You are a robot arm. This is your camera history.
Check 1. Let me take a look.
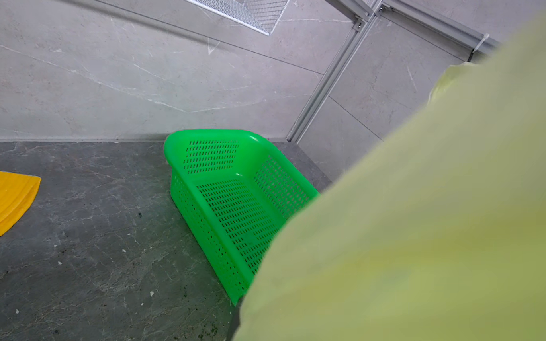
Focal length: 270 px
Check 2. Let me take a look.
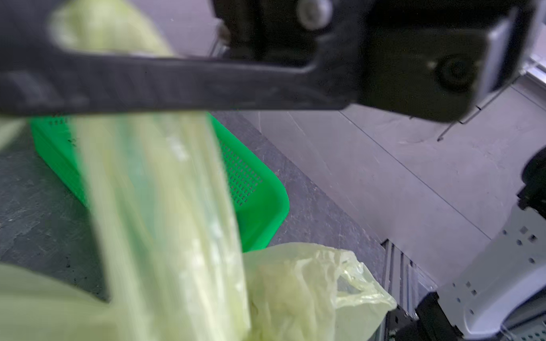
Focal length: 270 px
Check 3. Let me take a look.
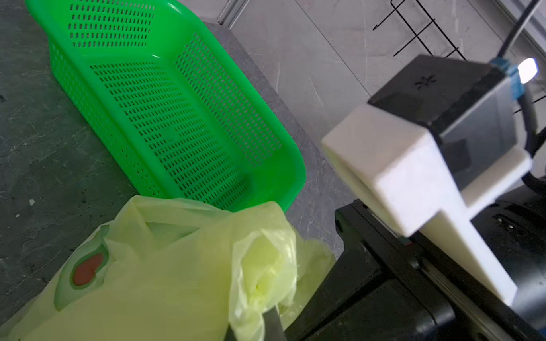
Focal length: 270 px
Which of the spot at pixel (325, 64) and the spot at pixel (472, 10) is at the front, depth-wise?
the spot at pixel (472, 10)
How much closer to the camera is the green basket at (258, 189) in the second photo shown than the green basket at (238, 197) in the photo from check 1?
7.8 centimetres
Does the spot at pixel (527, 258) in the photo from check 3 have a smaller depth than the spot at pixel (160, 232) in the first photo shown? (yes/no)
yes
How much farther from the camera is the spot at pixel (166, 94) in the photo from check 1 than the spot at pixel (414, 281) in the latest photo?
41.5 centimetres
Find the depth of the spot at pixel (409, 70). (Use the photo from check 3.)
8.6 centimetres
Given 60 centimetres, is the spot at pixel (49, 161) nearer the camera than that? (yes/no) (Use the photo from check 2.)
yes
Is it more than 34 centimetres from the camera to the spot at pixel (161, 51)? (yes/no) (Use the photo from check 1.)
yes
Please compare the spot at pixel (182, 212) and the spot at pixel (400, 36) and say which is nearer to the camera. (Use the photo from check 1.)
the spot at pixel (182, 212)
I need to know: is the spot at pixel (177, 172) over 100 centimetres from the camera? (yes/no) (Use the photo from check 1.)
no
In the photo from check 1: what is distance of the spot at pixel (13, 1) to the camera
30.6 centimetres
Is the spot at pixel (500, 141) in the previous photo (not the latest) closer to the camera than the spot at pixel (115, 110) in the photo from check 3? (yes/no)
no
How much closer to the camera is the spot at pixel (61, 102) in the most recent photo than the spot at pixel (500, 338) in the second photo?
8.8 centimetres
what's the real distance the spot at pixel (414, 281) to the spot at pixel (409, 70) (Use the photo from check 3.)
8.0 centimetres
